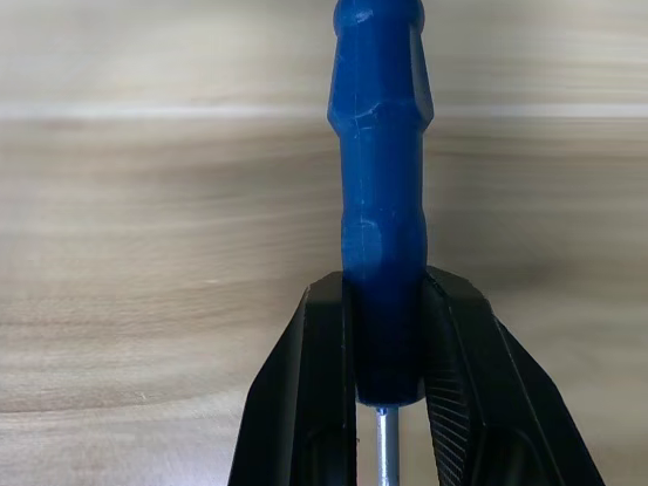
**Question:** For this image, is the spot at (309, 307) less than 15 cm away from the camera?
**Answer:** Yes.

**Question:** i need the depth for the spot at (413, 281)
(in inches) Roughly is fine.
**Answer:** 4 in.

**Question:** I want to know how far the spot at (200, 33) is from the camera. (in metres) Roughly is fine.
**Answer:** 0.14 m.

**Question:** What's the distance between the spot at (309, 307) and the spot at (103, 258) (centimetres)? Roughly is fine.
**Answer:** 8 cm.

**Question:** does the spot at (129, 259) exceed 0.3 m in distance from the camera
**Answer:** No.

